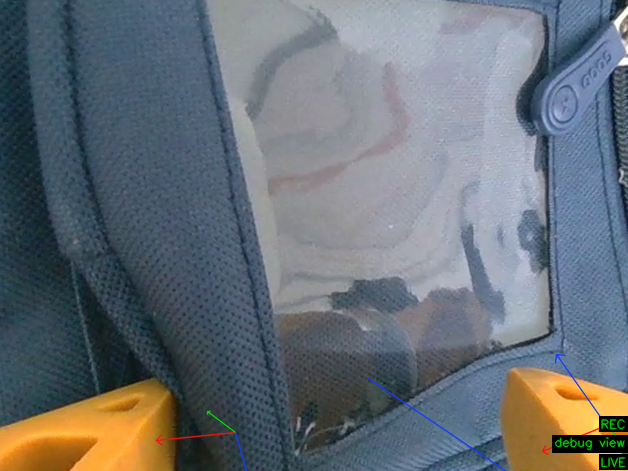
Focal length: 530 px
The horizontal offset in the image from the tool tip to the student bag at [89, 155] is 3.6 cm to the left.
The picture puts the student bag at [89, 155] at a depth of 7.4 cm.
